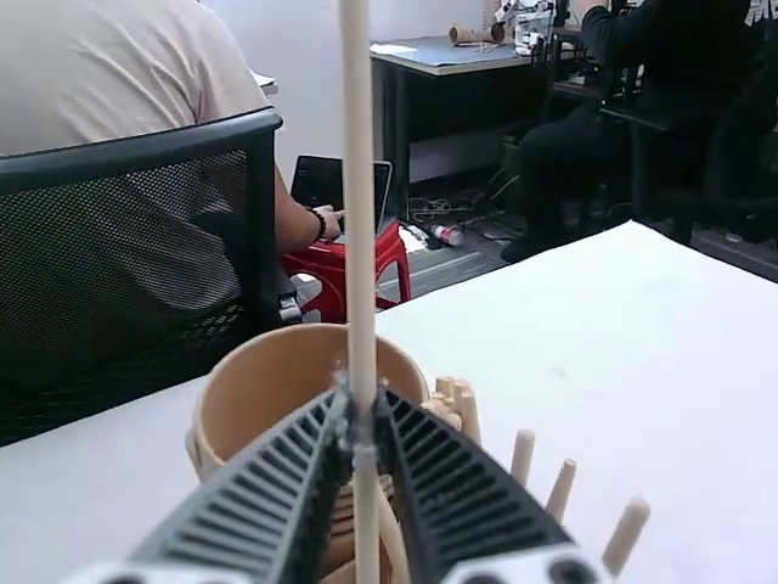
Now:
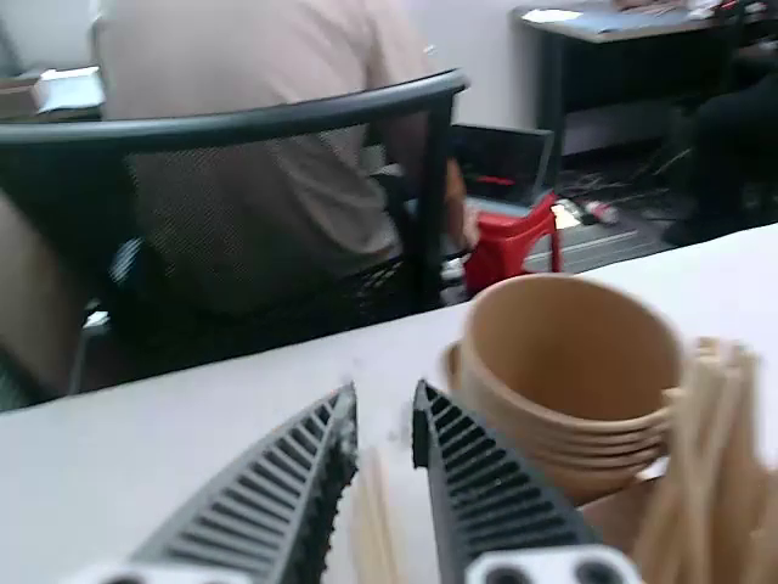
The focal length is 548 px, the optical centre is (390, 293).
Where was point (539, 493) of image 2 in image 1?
on the gripper
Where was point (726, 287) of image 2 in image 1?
[541, 307]
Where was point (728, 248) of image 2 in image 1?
[543, 271]
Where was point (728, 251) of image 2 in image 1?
[543, 273]
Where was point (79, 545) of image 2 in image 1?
out of view
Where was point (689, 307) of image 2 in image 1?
[511, 328]
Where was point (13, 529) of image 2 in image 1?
out of view
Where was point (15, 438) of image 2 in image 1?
out of view
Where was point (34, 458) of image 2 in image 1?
out of view
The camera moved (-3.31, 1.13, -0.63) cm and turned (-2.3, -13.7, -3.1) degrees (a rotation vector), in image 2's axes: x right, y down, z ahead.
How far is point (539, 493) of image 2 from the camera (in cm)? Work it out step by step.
Match in image 1: it moves with the camera, so can't triangulate
Depth by eye ≈ 9.1 cm
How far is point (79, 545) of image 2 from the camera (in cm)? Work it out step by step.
Match in image 1: out of view, so can't triangulate
Depth by eye ≈ 36.3 cm
